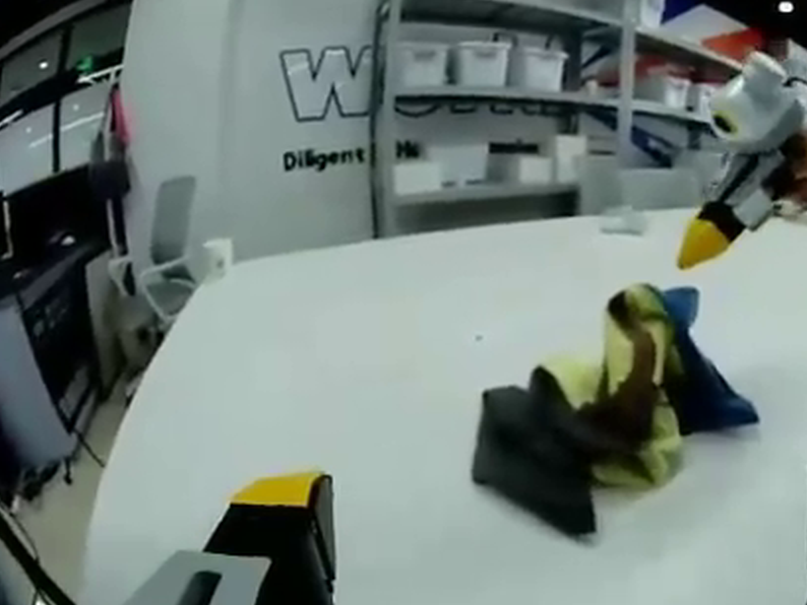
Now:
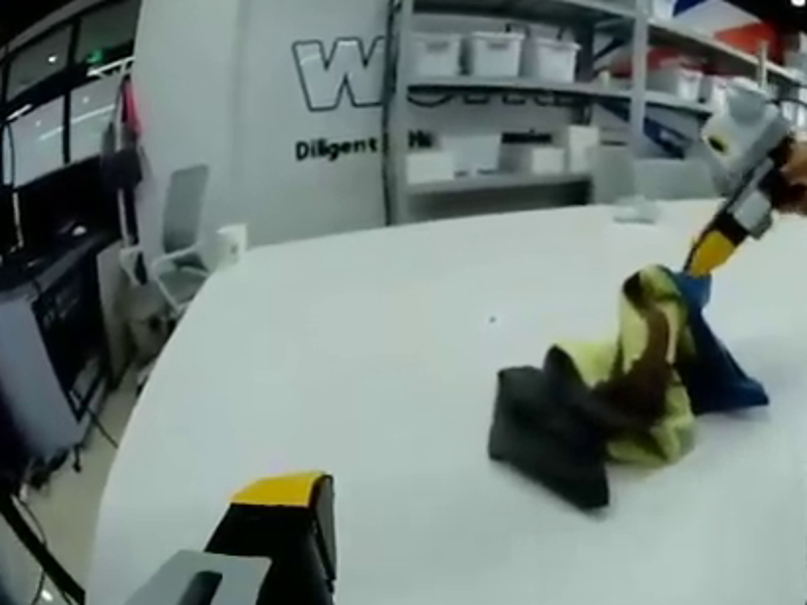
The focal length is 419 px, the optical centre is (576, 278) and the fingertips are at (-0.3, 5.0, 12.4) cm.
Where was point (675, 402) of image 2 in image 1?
[662, 424]
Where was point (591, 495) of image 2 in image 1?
[578, 521]
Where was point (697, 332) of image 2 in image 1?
[684, 350]
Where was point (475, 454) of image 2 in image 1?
[459, 478]
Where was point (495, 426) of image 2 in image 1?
[479, 450]
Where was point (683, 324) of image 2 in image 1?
[670, 343]
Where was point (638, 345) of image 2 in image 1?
[624, 367]
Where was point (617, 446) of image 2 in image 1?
[602, 469]
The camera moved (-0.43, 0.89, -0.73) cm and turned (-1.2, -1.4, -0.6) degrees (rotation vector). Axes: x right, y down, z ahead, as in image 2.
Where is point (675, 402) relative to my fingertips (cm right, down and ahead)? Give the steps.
In image 1: (662, 424)
Lens distortion: too large to triangulate
Estimated depth: about 32.1 cm
Right of the camera: about 8.0 cm
Down from the camera: about 10.0 cm
Offset = (right, down, depth) - fingertips = (8.0, 10.0, 32.1) - (-0.3, 5.0, 12.4) = (8.3, 5.0, 19.7) cm
Is that point where the fingertips would close? no
